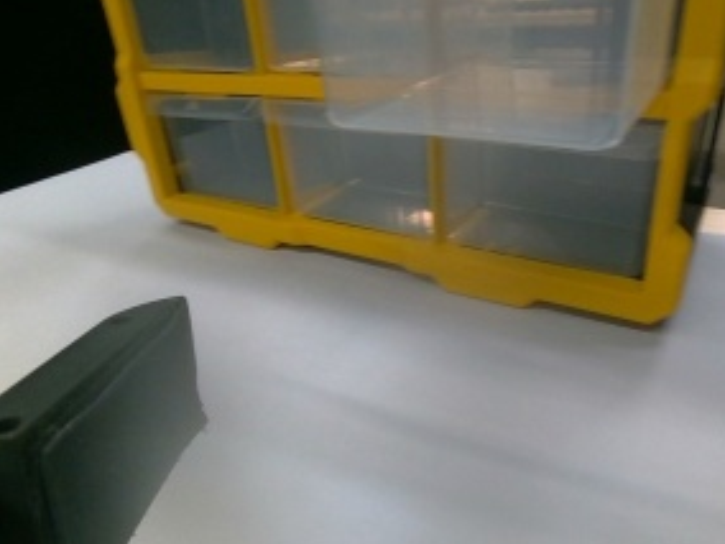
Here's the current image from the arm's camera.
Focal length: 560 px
### Does the drawn-out drawer @ 501,54 lie beyond 30 cm of the camera? (yes/no)
no

### How far back from pixel 103,412 is pixel 371,307 along the optical axis?
roughly 26 cm

### Estimate the camera's range to pixel 264,514.
roughly 20 cm

### What distance is there between pixel 624,300 and pixel 371,307?
roughly 14 cm

### As seen in the photo, which lies farther from the camera: pixel 478,300 or pixel 624,300?
pixel 478,300

